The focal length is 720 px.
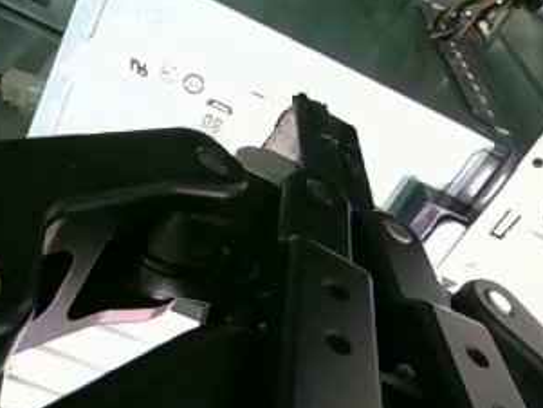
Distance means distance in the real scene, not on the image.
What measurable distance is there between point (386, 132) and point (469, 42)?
4.25 inches

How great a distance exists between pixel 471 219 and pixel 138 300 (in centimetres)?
14.4

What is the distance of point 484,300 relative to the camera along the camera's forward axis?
11.4cm

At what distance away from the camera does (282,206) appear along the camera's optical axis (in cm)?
11.1

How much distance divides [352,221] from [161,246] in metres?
0.033

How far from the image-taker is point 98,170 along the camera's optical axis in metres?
0.098

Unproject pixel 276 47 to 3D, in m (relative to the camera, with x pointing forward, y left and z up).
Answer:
(0.210, -0.002, 0.046)

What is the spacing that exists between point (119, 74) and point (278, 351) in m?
0.155

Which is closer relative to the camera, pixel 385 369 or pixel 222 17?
pixel 385 369

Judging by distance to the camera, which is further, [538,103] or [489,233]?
[538,103]

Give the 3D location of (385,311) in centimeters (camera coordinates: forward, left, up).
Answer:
(10.5, -1.7, -1.6)

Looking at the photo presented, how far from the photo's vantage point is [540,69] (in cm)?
25.9

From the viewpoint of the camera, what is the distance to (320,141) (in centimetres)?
14.3

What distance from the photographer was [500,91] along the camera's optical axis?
0.269m

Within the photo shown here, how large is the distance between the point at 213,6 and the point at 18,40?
170 mm

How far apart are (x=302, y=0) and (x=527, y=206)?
0.101 metres

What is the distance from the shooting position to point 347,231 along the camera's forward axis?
0.369 ft

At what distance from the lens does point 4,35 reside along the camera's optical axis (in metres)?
0.334

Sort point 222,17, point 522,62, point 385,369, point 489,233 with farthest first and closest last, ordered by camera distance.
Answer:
point 522,62 > point 489,233 > point 222,17 > point 385,369

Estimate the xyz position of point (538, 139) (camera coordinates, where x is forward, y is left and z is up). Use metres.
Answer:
(0.212, -0.079, 0.019)

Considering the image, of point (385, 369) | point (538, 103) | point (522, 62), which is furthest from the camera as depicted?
point (522, 62)

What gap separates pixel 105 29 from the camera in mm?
208
